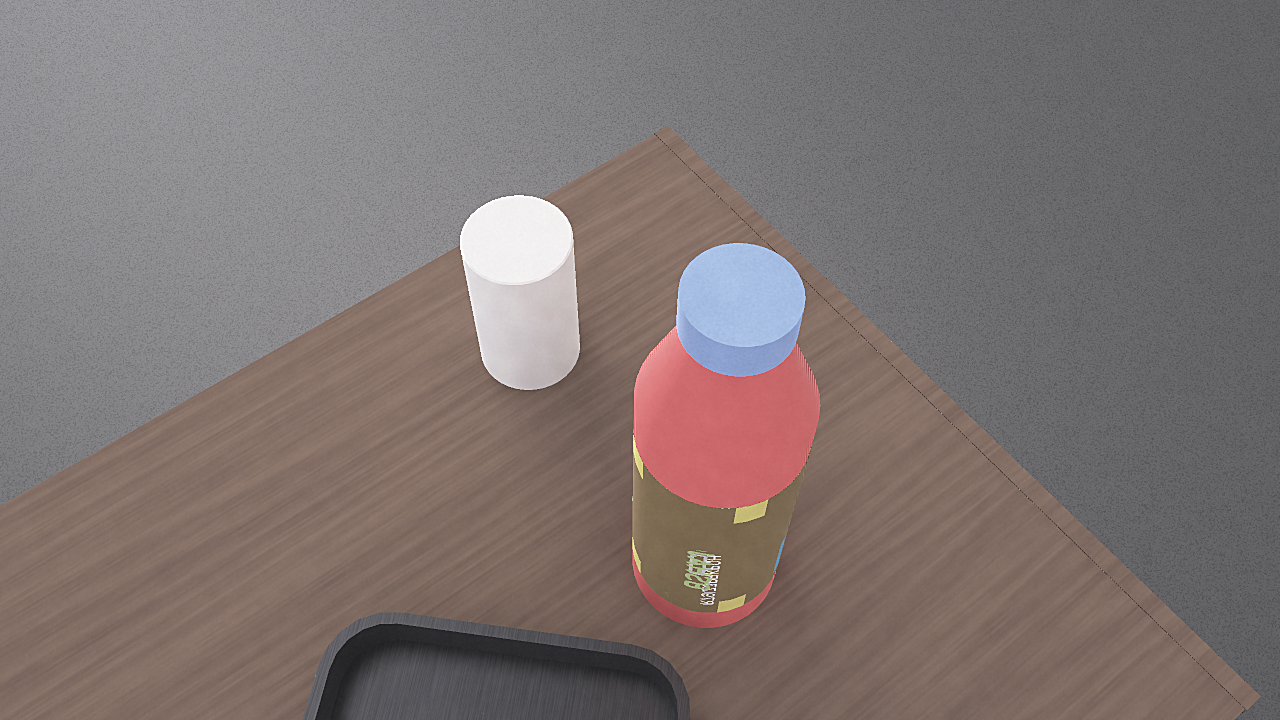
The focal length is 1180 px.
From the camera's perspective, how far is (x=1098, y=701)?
389 mm

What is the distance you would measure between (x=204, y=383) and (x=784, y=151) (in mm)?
753

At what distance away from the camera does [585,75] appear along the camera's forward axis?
61.78 inches

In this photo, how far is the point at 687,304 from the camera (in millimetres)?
276

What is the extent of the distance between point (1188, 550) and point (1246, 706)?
90.9 cm

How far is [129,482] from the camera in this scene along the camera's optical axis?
1.406 ft

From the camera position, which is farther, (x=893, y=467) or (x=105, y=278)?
(x=105, y=278)

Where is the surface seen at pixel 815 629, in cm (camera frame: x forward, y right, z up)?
(40.2, 6.0, -9.2)

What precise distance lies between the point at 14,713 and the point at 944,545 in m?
0.32

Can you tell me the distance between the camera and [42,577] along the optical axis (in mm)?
409

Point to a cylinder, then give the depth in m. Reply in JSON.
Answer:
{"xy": [522, 290], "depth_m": 0.395}

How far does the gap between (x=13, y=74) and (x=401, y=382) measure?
138.6cm

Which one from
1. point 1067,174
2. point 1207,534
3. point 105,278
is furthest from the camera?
point 1067,174

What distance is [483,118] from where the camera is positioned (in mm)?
1526

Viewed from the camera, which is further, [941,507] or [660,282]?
[660,282]

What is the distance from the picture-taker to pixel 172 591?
16.01 inches

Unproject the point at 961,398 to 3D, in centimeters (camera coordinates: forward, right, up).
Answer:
(131.0, 35.7, -4.3)

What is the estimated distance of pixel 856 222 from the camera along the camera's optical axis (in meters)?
1.44
